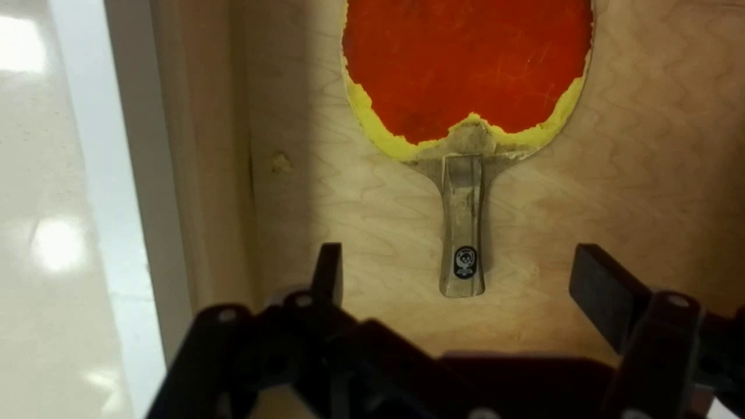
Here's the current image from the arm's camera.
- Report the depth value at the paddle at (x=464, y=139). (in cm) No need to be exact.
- 27 centimetres
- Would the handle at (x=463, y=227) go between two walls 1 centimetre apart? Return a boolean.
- False
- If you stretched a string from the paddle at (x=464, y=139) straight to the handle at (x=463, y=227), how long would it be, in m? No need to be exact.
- 0.06 metres
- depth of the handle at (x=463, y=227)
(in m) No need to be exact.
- 0.29 metres
